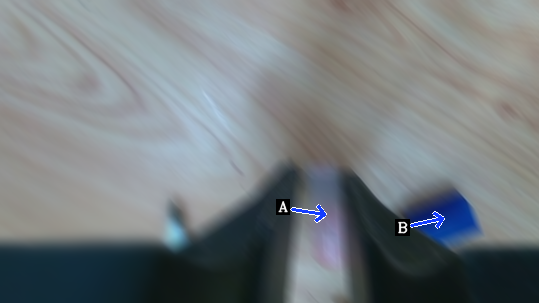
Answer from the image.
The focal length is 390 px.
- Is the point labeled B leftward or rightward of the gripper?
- right
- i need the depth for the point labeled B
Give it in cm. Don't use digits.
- fourteen centimetres
